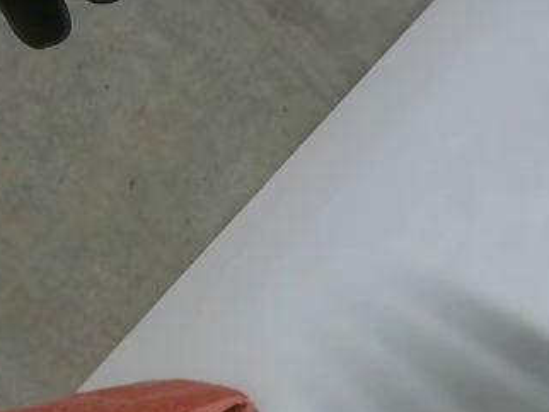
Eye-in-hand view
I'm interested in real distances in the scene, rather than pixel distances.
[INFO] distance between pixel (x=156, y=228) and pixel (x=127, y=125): 108 millimetres
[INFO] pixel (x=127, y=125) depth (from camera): 655 millimetres
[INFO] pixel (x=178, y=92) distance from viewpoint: 663 millimetres
